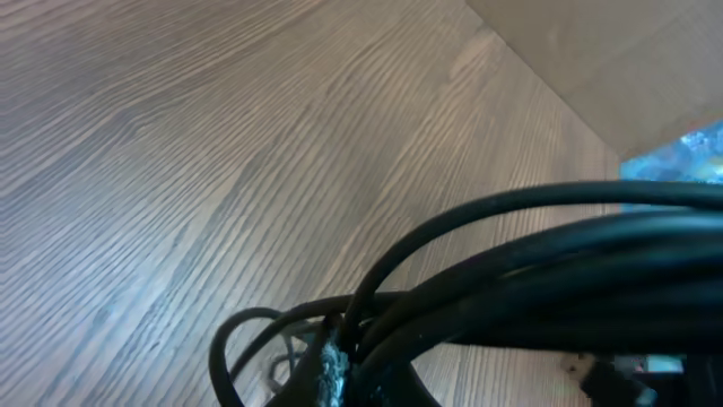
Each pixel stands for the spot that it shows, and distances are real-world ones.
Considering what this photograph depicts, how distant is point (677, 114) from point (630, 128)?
0.247 ft

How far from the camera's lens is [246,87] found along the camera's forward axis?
37.7 centimetres

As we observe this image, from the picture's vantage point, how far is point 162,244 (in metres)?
0.278

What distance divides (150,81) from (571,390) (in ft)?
1.843

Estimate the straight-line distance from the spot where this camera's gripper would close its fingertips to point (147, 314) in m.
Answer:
0.223

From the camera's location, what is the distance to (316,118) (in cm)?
40.8

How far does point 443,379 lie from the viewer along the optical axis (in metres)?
0.353

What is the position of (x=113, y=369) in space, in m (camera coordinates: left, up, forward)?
(0.160, -0.106, 0.234)

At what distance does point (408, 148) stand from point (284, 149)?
0.545ft

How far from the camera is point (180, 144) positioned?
0.317 meters

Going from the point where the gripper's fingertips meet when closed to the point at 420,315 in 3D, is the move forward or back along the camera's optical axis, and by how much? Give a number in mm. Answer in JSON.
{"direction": "back", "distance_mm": 22}

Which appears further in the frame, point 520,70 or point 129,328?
point 520,70

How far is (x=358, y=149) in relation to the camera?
1.375 ft

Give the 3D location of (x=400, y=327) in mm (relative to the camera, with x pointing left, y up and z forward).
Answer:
(-8, -25, 75)

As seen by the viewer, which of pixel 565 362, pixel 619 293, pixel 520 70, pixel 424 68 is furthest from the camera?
pixel 520 70

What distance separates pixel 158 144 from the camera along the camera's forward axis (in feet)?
1.011

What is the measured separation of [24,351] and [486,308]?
27.9 cm

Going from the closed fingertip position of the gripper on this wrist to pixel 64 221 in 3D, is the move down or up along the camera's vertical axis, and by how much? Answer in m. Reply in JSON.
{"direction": "up", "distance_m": 0.022}

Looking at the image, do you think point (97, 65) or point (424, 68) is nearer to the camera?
point (97, 65)

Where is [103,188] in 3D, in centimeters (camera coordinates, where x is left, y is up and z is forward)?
(19.5, 1.2, 27.4)

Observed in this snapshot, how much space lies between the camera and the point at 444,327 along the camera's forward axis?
0.227 ft

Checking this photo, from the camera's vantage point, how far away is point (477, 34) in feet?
2.278

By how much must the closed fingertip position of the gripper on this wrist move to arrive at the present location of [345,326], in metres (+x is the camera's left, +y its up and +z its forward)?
(0.003, 0.006, -0.011)

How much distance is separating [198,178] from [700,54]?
0.833m

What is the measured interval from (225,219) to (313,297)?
0.101 meters

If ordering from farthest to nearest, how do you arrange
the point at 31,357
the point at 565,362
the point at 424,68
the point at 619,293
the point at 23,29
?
the point at 424,68
the point at 565,362
the point at 23,29
the point at 31,357
the point at 619,293
